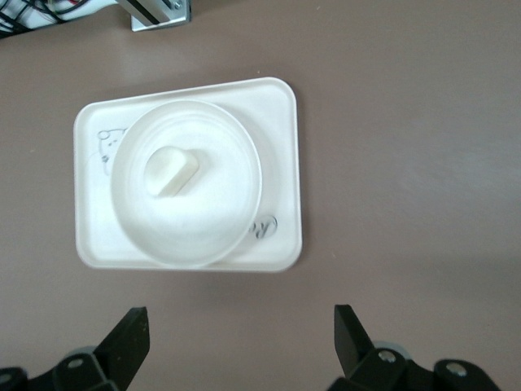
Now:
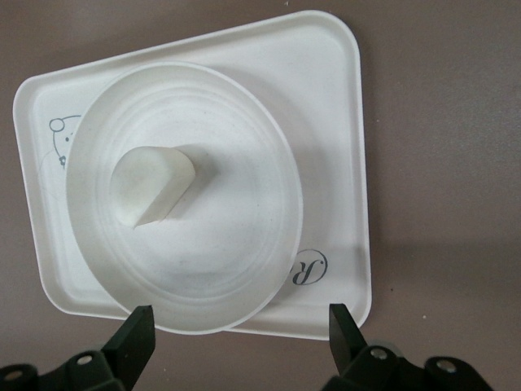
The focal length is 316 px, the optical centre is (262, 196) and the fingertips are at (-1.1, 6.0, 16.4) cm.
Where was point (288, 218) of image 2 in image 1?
[254, 193]
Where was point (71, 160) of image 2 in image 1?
[117, 154]
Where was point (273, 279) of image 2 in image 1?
[243, 231]
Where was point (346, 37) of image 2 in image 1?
[289, 92]
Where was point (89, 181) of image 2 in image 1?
[126, 169]
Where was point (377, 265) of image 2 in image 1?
[306, 226]
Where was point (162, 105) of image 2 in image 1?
[180, 124]
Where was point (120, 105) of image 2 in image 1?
[153, 123]
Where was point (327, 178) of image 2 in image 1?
[278, 171]
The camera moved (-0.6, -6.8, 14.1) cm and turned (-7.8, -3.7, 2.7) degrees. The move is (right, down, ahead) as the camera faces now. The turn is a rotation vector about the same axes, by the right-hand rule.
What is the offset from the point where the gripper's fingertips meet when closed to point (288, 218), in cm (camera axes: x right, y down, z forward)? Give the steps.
Match in image 1: (254, 193)
Lens distortion: small
With the camera's turn undone = (254, 193) rotated by (7.8, 3.7, -2.7) degrees = (273, 150)
Disparity in y = 150 - 218 = -68 px
Pixels from centre = 150 - 196 = -46 px
Depth = (focal length * move down - pixels from centre * move ahead) / disparity = (316 * (-6.8) - (-46) * 14.1) / (-68) = (-2148.8 - (-648.6)) / (-68) = -1500.2 / (-68) = 22.1 cm
Right of the camera = (x - centre x) * depth / focal length = (288 - 262) * 22.1 / 316 = 1.8 cm
Down from the camera = (y - centre y) * depth / focal length = (218 - 196) * 22.1 / 316 = 1.5 cm
From the fingertips = (right, down, depth) - fingertips = (1.8, 1.5, 22.1) - (-1.1, 6.0, 16.4) = (2.9, -4.5, 5.7) cm
If I closed now, would that point be between the fingertips? no
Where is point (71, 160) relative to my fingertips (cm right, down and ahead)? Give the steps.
Match in image 1: (117, 154)
Lens distortion: small
With the camera's turn undone = (117, 154) rotated by (7.8, 3.7, -2.7) degrees = (135, 117)
Disparity in x = 135 - 71 = 64 px
Pixels from centre = 135 - 262 = -127 px
Depth = (focal length * move right - pixels from centre * move ahead) / disparity = (316 * (-0.6) - (-127) * 14.1) / 64 = (-189.6 - (-1790.7)) / 64 = 1601.1 / 64 = 25.0 cm
Right of the camera ~ -15.3 cm
Down from the camera ~ -2.9 cm
From the fingertips = (right, down, depth) - fingertips = (-15.3, -2.9, 25.0) - (-1.1, 6.0, 16.4) = (-14.2, -8.9, 8.6) cm
If I closed now, would that point be between the fingertips? no
